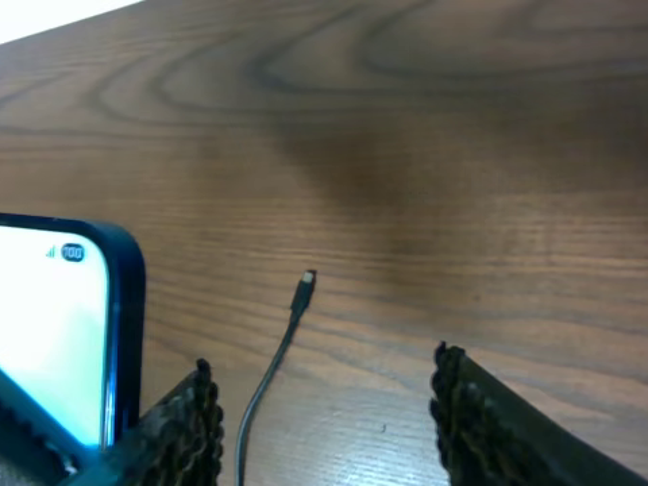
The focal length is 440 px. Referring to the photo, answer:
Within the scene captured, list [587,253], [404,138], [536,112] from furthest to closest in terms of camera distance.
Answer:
[404,138] > [536,112] > [587,253]

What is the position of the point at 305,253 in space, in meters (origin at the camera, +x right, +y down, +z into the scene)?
(-0.014, 0.007, 0.325)

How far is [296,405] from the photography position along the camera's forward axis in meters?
0.31

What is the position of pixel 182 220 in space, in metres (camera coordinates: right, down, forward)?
(-0.121, -0.019, 0.373)

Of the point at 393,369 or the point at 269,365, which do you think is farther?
the point at 269,365

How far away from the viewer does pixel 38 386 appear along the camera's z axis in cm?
8.8

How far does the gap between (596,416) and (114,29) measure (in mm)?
529

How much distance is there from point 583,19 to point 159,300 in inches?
14.55

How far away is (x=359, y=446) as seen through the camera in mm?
288

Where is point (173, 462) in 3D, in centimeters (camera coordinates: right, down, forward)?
(-2.7, 3.9, 7.7)

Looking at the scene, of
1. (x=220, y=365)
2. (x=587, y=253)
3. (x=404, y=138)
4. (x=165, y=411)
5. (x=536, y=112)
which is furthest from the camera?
(x=220, y=365)

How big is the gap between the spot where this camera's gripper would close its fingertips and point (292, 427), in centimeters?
23.3

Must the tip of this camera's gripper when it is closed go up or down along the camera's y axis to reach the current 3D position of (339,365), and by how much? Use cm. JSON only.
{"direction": "down", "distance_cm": 4.9}

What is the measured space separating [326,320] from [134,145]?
0.26 m

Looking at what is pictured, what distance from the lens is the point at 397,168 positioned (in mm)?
309

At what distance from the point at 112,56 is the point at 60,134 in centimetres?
10.1

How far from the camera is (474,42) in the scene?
0.30m

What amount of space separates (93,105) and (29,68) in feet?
0.45

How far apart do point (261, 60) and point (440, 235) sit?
8.38 inches

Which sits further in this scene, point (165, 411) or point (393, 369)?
point (393, 369)

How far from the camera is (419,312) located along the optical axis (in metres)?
0.29

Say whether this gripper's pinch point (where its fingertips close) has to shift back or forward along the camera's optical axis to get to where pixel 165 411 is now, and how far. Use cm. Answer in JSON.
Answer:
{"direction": "back", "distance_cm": 2.0}

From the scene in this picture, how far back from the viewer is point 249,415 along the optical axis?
12.56 inches

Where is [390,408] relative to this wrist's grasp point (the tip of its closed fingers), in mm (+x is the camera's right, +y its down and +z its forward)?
(47, 72, 189)

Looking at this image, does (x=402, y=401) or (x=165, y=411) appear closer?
(x=165, y=411)

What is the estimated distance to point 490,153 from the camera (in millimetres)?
287

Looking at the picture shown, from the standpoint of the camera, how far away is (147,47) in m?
0.42
